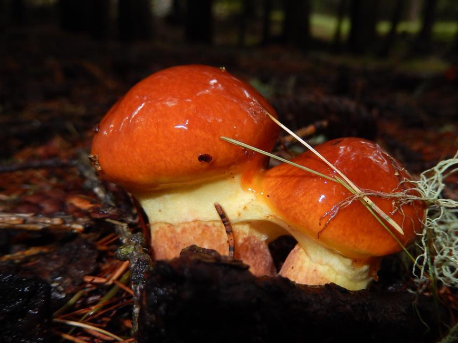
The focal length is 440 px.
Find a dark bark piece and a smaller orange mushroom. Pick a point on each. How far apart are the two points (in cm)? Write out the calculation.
Dark bark piece: pixel (266, 316), depth ≈ 12.1 cm
Smaller orange mushroom: pixel (341, 214), depth ≈ 14.1 cm
Offset across the image ≈ 3.7 cm
Depth offset = 14.1 - 12.1 = 2.0 cm
Straight-line distance = sqrt(offset across the image^2 + depth offset^2) = sqrt(3.7^2 + 2.0^2) = 4.2 cm
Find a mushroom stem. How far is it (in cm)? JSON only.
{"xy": [206, 224], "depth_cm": 16.7}
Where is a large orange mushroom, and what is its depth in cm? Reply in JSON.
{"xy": [192, 159], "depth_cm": 14.4}
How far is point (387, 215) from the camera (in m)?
0.143
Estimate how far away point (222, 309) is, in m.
0.117
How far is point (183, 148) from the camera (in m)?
0.142
